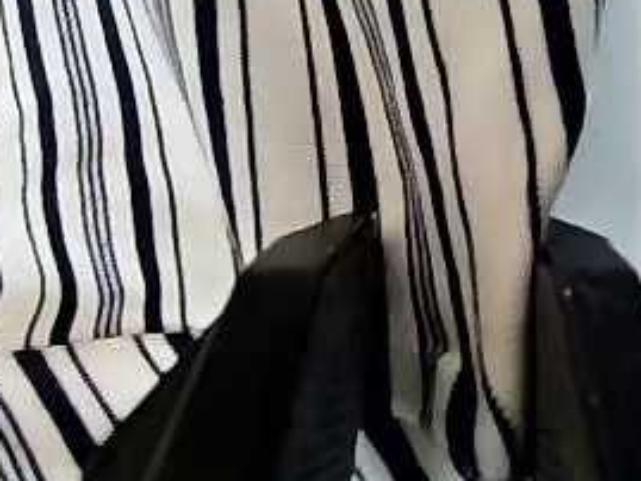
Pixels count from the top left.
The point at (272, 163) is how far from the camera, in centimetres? 11.5 centimetres
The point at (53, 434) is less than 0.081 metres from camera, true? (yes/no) no
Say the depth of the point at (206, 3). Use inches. 5.0 inches
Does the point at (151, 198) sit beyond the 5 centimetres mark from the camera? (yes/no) yes
